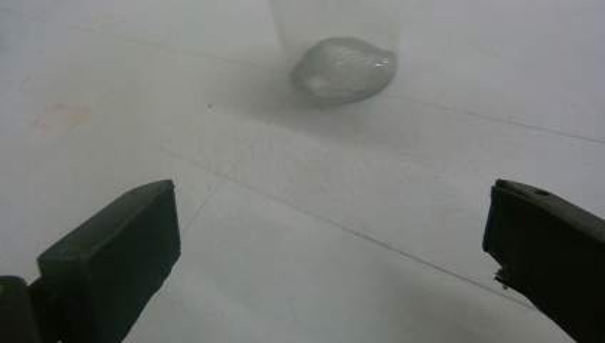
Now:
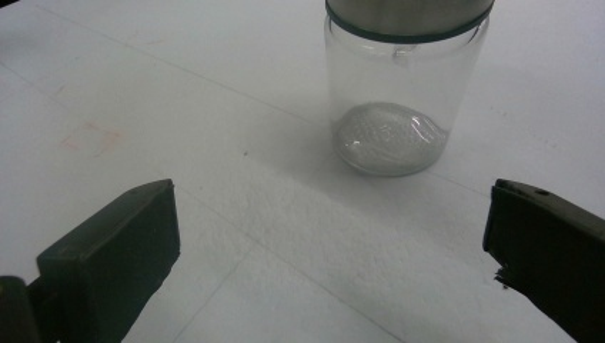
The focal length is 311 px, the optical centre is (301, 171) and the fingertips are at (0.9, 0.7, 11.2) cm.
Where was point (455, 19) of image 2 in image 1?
out of view
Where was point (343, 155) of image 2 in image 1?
[301, 91]
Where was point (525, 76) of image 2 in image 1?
out of view
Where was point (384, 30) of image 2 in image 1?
out of view
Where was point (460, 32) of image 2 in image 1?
out of view
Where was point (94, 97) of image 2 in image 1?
[61, 81]
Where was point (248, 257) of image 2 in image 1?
[218, 191]
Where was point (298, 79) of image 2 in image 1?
[256, 34]
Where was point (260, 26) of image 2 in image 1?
out of view
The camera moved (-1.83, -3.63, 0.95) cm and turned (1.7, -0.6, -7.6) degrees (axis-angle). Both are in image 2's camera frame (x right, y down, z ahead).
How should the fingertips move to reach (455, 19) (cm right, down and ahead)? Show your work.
In image 1: out of view, so can't triangulate
Estimated depth ~ 11.9 cm
Right of the camera = (x - centre x) * depth / focal length = (455 - 301) * 11.9 / 311 = 5.9 cm
Down from the camera = (y - centre y) * depth / focal length = (19 - 171) * 11.9 / 311 = -5.8 cm
Offset = (right, down, depth) - fingertips = (5.9, -5.8, 11.9) - (0.9, 0.7, 11.2) = (5.0, -6.5, 0.7) cm
If I closed now, would that point be between the fingertips? no
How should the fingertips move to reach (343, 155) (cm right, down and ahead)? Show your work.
In image 1: (301, 91)
Lens distortion: small
Without the rotation = (301, 91) rotated by (-1.7, 0.6, 7.6) degrees = (314, 102)
Disparity in y = 102 - 155 = -53 px
Pixels from centre = 102 - 171 = -69 px
Depth = (focal length * move down - pixels from centre * move ahead) / disparity = (311 * (-3.63) - (-69) * 0.95) / (-53) = (-1128.93 - (-65.55)) / (-53) = -1063.38 / (-53) = 20.1 cm
Right of the camera = (x - centre x) * depth / focal length = (343 - 301) * 20.1 / 311 = 2.7 cm
Down from the camera = (y - centre y) * depth / focal length = (155 - 171) * 20.1 / 311 = -1.0 cm
Offset = (right, down, depth) - fingertips = (2.7, -1.0, 20.1) - (0.9, 0.7, 11.2) = (1.8, -1.7, 8.9) cm
If I closed now, would that point be between the fingertips? no
